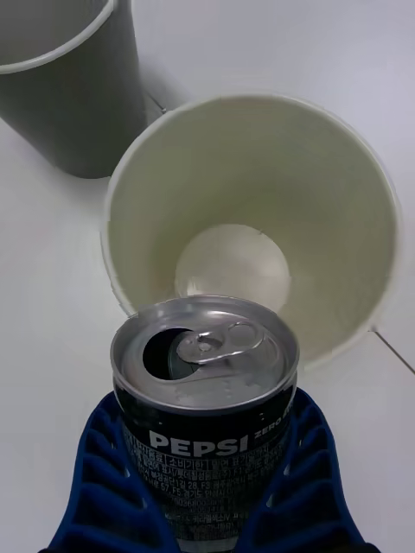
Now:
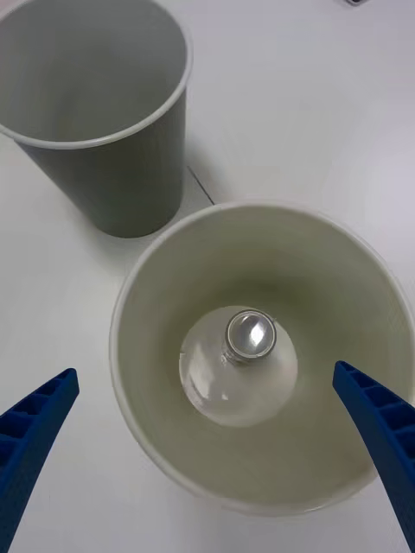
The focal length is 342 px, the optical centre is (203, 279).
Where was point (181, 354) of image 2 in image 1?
[177, 280]
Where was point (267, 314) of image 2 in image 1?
[253, 227]
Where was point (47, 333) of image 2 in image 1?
[40, 286]
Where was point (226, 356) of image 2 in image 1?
[219, 274]
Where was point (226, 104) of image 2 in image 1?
[174, 16]
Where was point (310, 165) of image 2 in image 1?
[273, 69]
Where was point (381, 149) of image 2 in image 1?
[344, 38]
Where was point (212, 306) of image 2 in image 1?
[197, 228]
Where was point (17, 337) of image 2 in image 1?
[12, 294]
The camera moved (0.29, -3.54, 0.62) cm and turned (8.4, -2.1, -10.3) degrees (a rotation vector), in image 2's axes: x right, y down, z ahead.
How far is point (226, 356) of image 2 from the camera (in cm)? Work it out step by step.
In image 1: (219, 274)
Lens distortion: small
With the camera's turn undone = (219, 274) rotated by (-8.4, 2.1, 10.3) degrees = (228, 328)
Disparity in y = 328 - 356 = -28 px
Pixels from centre = 328 - 279 = 49 px
Depth = (focal length · move down - pixels from centre · move ahead) / disparity = (342 · (-3.54) - 49 · 0.62) / (-28) = (-1210.68 - 30.38) / (-28) = -1241.06 / (-28) = 44.3 cm
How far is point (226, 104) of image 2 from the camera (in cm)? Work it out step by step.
In image 1: (174, 16)
Lens distortion: too large to triangulate
Depth by eye ≈ 58.7 cm
